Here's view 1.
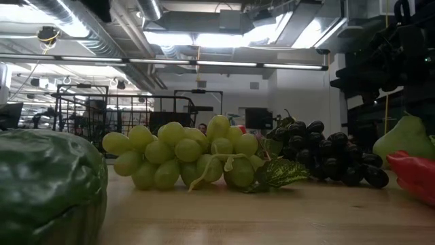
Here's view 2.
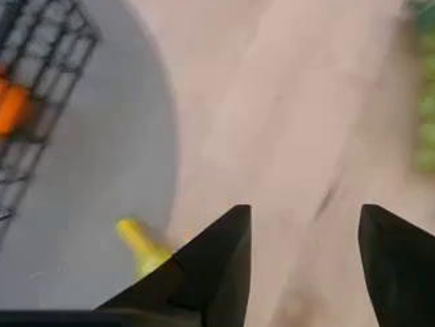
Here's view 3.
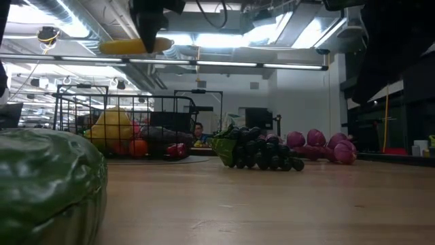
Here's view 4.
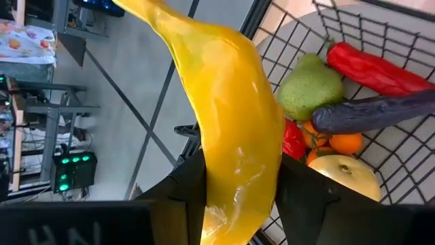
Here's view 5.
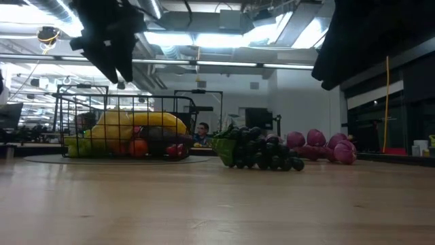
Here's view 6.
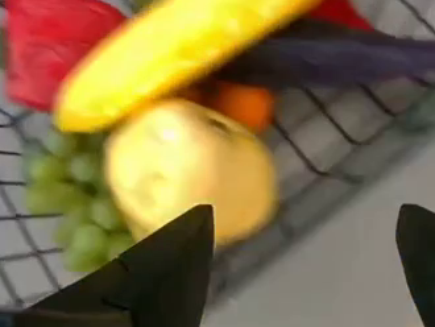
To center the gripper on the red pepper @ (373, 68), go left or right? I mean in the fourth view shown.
right

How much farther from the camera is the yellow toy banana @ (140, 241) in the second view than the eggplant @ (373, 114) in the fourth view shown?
7 centimeters

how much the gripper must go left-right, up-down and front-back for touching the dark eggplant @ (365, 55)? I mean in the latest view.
4 centimeters to the right, 3 centimeters up and 11 centimeters forward

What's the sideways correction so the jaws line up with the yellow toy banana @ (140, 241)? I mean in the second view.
9 centimeters to the left

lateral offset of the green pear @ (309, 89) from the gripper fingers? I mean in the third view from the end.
9 centimeters to the right

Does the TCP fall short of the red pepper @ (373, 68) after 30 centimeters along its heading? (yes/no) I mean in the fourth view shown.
no

